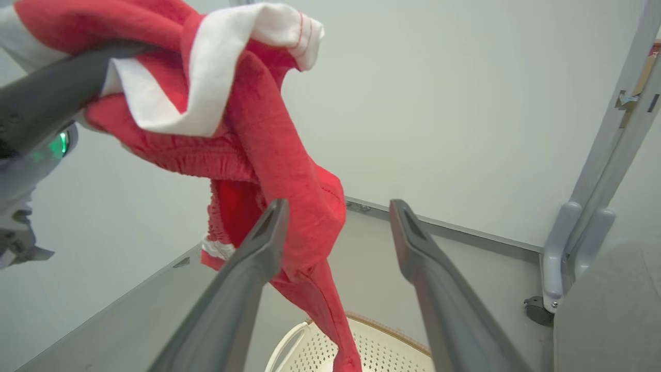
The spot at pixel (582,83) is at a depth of 495 mm.
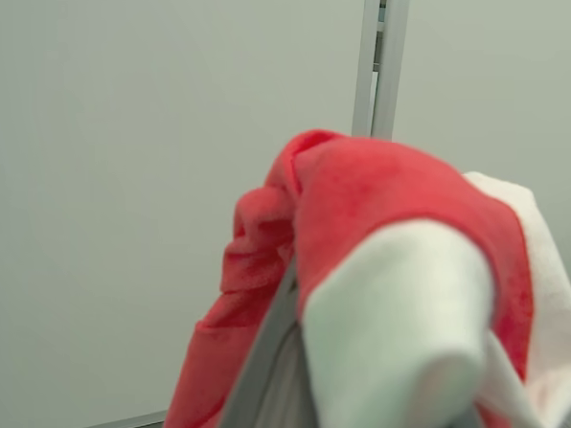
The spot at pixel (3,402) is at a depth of 725 mm.
